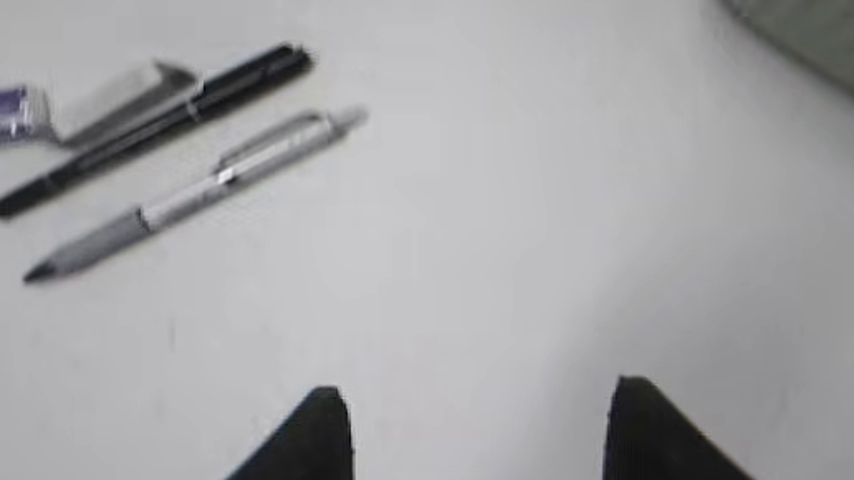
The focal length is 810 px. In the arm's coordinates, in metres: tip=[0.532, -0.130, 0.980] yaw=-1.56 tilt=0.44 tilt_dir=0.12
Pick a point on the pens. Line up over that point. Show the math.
Pens: at (191, 201)
Spot straight below the gripper: (497, 348)
Error right in the picture ≈ -0.118 m
Error up in the picture ≈ 0.057 m
Picture right, in the arm's axes = (cos(yaw), sin(yaw)) = (cos(-1.56), sin(-1.56)) = (0.011, -1.000)
Picture up, in the arm's axes = (-sin(yaw), cos(yaw)) = (1.000, 0.011)
Move = error right * picture right + error up * picture up = -0.118 * (0.011, -1.000) + 0.057 * (1.000, 0.011) = (0.056, 0.119) m
New position = tip + move = (0.532, -0.130) + (0.056, 0.119) = (0.588, -0.011) m
Length of the move = sqrt(0.056^2 + 0.119^2) = 0.132 m
Lined up before the move (within 0.02 m)? 0.132 >= 0.02, so no
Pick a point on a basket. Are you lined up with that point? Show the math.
Basket: at (851, 27)
Spot straight below the gripper: (497, 348)
Error right in the picture ≈ 0.108 m
Error up in the picture ≈ 0.103 m
Picture right, in the arm's axes = (cos(yaw), sin(yaw)) = (cos(-1.56), sin(-1.56)) = (0.011, -1.000)
Picture up, in the arm's axes = (-sin(yaw), cos(yaw)) = (1.000, 0.011)
Move = error right * picture right + error up * picture up = 0.108 * (0.011, -1.000) + 0.103 * (1.000, 0.011) = (0.104, -0.107) m
New position = tip + move = (0.532, -0.130) + (0.104, -0.107) = (0.636, -0.237) m
Length of the move = sqrt(0.104^2 + (-0.107)^2) = 0.149 m
Lined up (within 0.02 m)? 0.149 >= 0.02, so no
